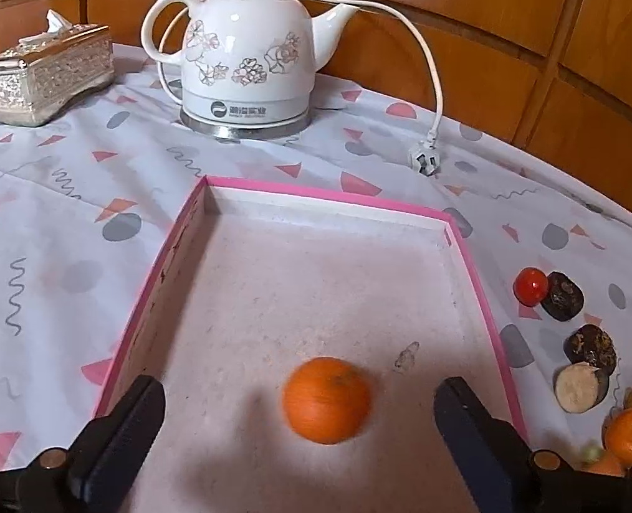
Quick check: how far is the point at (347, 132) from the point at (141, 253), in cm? Looks like 27.2 cm.
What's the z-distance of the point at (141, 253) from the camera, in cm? Approximately 23.5 cm.
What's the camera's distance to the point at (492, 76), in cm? Roughly 41.6 cm from the viewpoint.
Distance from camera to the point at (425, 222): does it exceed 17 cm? yes
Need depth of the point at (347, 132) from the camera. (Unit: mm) Close to 414 mm.
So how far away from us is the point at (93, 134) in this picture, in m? The camera is 0.351 m from the point at (93, 134).
